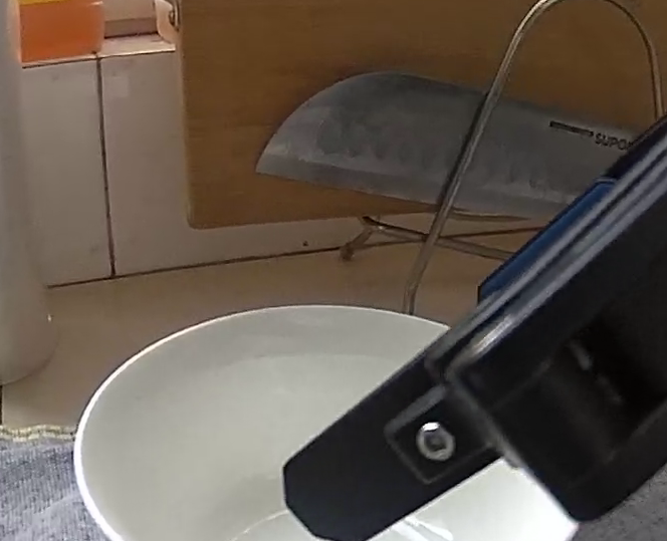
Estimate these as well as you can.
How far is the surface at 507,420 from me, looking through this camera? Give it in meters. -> 0.070 m
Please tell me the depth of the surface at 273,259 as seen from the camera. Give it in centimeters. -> 38.2 cm
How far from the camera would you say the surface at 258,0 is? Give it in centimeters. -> 26.7 cm
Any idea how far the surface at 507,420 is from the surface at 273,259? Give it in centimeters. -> 31.7 cm
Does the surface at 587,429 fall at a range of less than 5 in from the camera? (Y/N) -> Y
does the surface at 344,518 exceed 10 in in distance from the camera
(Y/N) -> N
